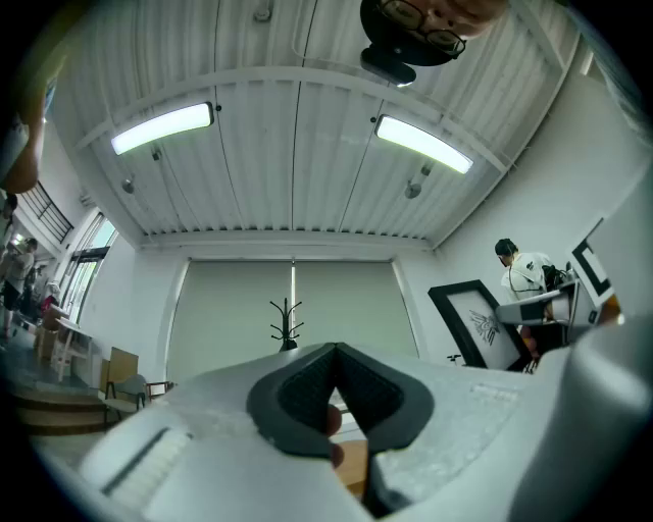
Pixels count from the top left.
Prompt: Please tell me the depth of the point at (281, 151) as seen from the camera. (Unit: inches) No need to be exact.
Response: About 50 inches.

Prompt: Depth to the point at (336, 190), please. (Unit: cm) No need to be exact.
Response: About 176 centimeters.

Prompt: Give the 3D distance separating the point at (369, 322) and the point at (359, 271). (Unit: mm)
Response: About 818 millimeters.

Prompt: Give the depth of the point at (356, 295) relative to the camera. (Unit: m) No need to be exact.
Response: About 2.22 meters.

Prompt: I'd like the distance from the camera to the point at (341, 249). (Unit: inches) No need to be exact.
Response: About 94 inches.

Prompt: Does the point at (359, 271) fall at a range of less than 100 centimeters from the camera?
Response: No.

